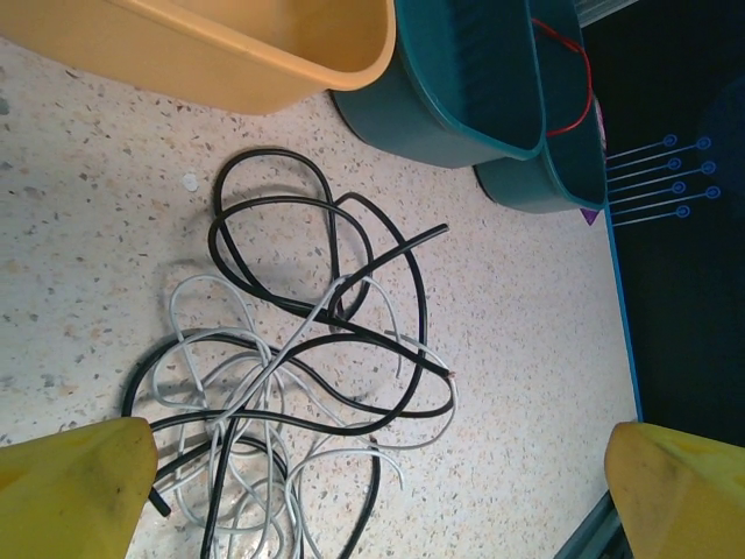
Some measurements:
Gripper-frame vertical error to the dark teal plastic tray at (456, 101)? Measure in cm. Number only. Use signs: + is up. 3.5
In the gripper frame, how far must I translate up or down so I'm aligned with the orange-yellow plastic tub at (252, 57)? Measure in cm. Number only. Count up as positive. 7.0
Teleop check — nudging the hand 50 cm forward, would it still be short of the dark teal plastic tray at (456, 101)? No.
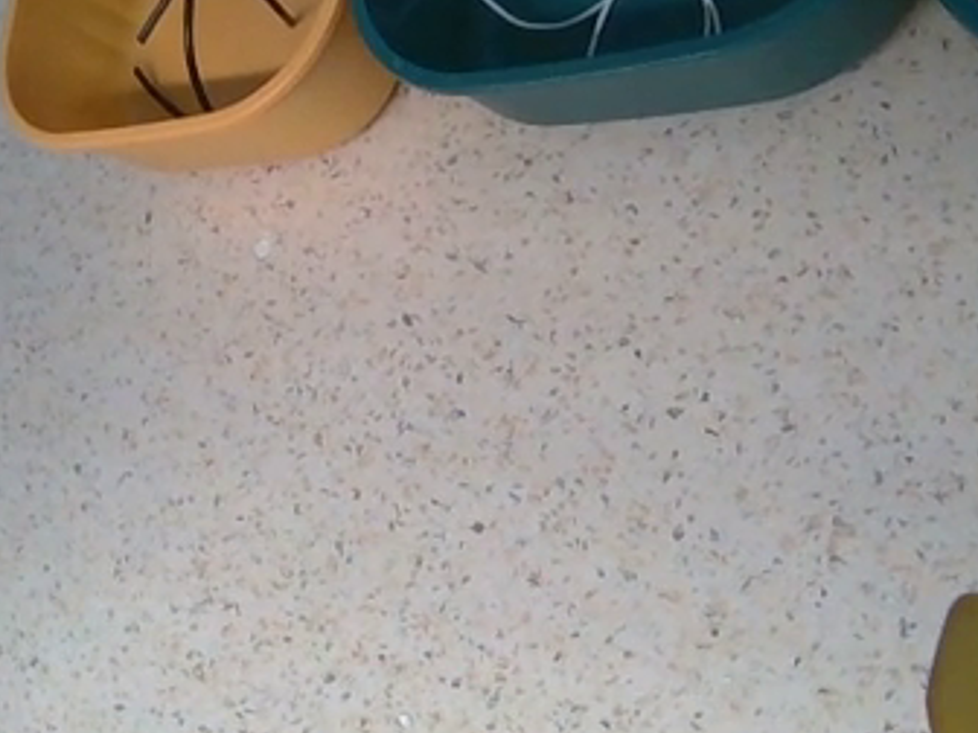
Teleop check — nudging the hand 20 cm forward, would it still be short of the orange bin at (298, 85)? Yes.
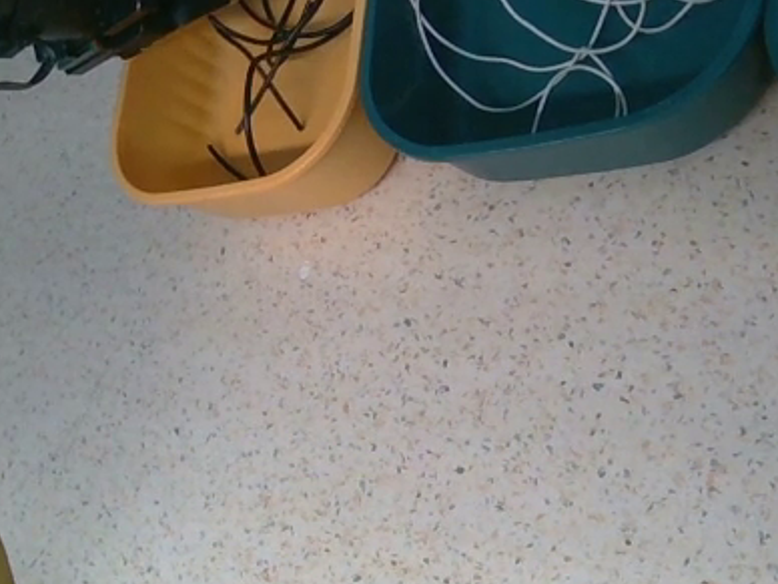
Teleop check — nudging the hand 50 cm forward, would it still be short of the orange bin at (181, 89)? No.
